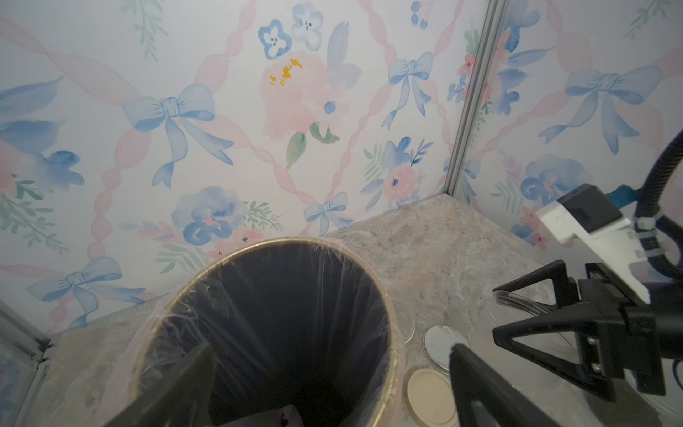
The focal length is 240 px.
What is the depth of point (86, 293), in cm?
50.8
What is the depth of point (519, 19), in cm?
59.7
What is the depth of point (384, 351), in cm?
20.6
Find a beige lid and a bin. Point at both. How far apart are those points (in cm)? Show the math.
Beige lid: pixel (430, 401), depth ≈ 37.9 cm
Bin: pixel (290, 309), depth ≈ 32.5 cm
Difference in the image plane ≈ 26.4 cm
Depth difference = 37.9 − 32.5 = 5.4 cm
Straight-line distance = √(difference in the image plane² + depth difference²) = √(26.4² + 5.4²) = 26.9 cm
